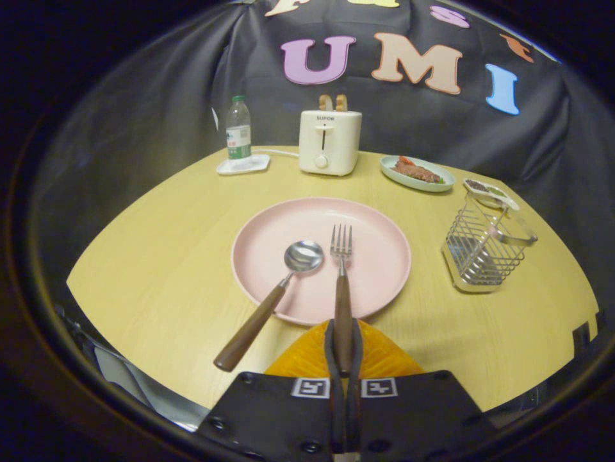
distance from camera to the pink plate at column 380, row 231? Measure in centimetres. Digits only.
26.2
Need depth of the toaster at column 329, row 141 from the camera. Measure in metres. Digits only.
0.388
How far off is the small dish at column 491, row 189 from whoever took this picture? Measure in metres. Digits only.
0.445
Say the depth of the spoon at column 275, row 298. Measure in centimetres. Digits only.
16.3
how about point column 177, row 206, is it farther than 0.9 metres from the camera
nope
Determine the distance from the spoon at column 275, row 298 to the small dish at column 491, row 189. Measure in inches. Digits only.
26.6
